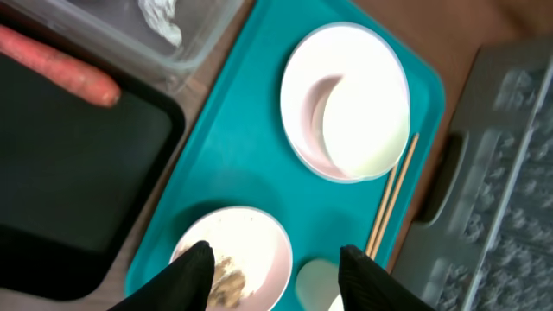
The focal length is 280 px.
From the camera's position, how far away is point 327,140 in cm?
29.2

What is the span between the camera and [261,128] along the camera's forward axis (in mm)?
315

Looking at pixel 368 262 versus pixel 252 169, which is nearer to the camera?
pixel 368 262

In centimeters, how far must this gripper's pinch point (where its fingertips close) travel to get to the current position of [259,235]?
21.5

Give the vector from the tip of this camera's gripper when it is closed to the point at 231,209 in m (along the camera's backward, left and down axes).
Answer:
(-0.164, 0.042, 0.015)

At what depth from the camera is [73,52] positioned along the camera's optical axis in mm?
243

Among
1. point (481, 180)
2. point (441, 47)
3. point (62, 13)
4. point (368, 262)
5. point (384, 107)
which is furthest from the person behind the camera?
point (441, 47)

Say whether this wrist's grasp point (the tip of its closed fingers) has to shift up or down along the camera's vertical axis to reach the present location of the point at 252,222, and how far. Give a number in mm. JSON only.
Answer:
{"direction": "down", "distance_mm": 36}

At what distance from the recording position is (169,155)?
0.277m

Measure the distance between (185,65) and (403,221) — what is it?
1.183 feet

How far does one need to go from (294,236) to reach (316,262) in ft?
0.141

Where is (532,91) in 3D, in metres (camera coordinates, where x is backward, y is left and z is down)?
(-0.365, -0.335, -0.086)

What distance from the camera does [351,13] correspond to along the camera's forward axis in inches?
13.50

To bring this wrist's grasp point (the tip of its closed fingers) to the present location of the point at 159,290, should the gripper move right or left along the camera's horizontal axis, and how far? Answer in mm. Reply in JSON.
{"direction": "left", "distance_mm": 25}

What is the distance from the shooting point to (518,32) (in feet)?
1.620

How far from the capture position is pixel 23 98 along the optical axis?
23.2 centimetres

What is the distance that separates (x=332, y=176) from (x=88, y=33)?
0.925ft

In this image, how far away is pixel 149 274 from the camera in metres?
0.277

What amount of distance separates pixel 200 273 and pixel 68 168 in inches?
9.19

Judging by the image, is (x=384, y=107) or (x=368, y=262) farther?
(x=384, y=107)

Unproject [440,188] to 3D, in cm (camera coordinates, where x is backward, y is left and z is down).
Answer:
(-41.1, -24.0, 4.8)

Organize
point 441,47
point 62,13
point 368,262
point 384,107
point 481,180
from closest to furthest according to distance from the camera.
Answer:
point 368,262, point 62,13, point 384,107, point 481,180, point 441,47

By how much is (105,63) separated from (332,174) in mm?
257

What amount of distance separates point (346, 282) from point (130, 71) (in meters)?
0.264

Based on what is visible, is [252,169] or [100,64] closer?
[100,64]

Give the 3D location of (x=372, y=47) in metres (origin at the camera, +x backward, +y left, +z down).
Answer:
(-0.348, -0.119, -0.135)

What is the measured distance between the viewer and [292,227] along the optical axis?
336 millimetres
